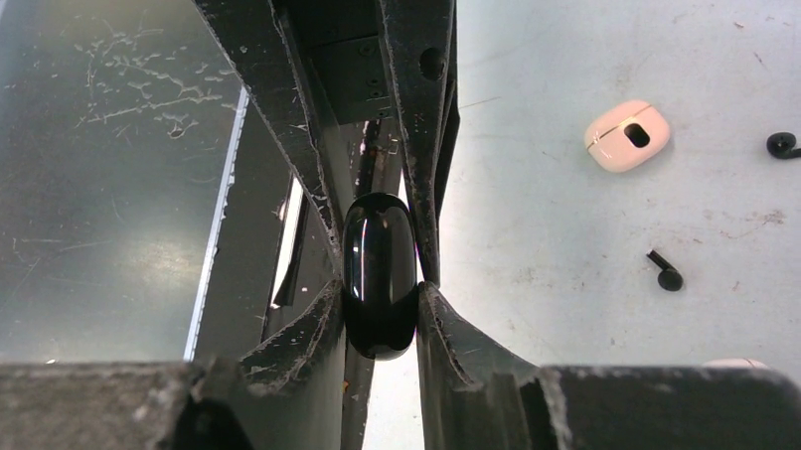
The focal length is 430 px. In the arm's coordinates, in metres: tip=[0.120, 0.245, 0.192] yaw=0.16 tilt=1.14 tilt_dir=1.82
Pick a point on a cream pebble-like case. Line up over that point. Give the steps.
Cream pebble-like case: at (626, 136)
Where the gripper would land: (381, 290)
Gap right in the picture ≈ 0.145 m
Gap up in the picture ≈ 0.125 m
Picture right, in the arm's axes = (cos(yaw), sin(yaw)) = (cos(0.16), sin(0.16)) = (0.987, 0.159)
Picture up, in the arm's axes = (-sin(yaw), cos(yaw)) = (-0.159, 0.987)
Move = gap right × picture right + gap up × picture up = 0.145 × (0.987, 0.159) + 0.125 × (-0.159, 0.987) = (0.123, 0.146) m
Target = tip + move = (0.120, 0.245) + (0.123, 0.146) = (0.243, 0.391) m
Distance to move = √(0.123² + 0.146²) = 0.191 m
Lined up to begin with (within 0.02 m)? 0.191 ≥ 0.02, so no
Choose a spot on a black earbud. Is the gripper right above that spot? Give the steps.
Black earbud: at (781, 139)
Where the gripper would land: (381, 290)
Gap right in the picture ≈ 0.250 m
Gap up in the picture ≈ 0.121 m
Picture right, in the arm's axes = (cos(yaw), sin(yaw)) = (cos(0.16), sin(0.16)) = (0.987, 0.159)
Picture up, in the arm's axes = (-sin(yaw), cos(yaw)) = (-0.159, 0.987)
Move = gap right × picture right + gap up × picture up = 0.250 × (0.987, 0.159) + 0.121 × (-0.159, 0.987) = (0.228, 0.159) m
Target = tip + move = (0.120, 0.245) + (0.228, 0.159) = (0.348, 0.404) m
Distance to move = √(0.228² + 0.159²) = 0.278 m
Lined up (within 0.02 m)? 0.278 ≥ 0.02, so no
